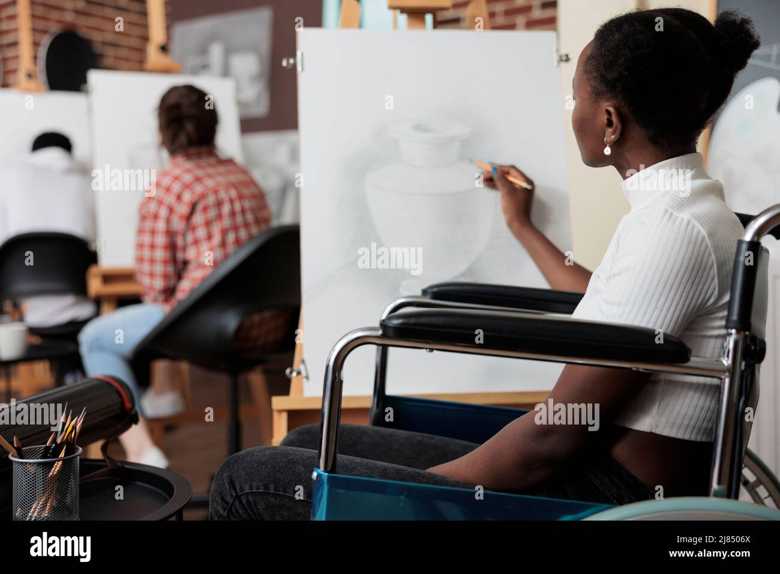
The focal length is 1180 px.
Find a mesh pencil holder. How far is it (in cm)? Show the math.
Position in the image: (45, 486)
Endpoints: (44, 446), (47, 519)
Span in pixels = √((47 − 44)² + (519 − 446)²) = 73 px
Physical span ≈ 10.5 cm
Depth = focal length × physical span / span in pixels = 1180 × 10.5 / 73 = 169.7 cm
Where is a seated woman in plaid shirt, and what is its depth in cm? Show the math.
Position in the image: (179, 251)
Endpoints: (129, 457), (213, 104)
Span in pixels = √((213 − 129)² + (457 − 104)²) = 363 px
Physical span ≈ 106.2 cm
Depth = focal length × physical span / span in pixels = 1180 × 106.2 / 363 = 345.2 cm
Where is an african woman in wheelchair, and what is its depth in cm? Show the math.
Position in the image: (628, 290)
Endpoints: (308, 516), (756, 39)
Span in pixels = √((756 − 308)² + (516 − 39)²) = 654 px
Physical span ≈ 95.3 cm
Depth = focal length × physical span / span in pixels = 1180 × 95.3 / 654 = 171.9 cm
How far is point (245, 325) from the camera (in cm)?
326.1
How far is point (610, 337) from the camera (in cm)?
152.9
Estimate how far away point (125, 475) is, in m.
1.95
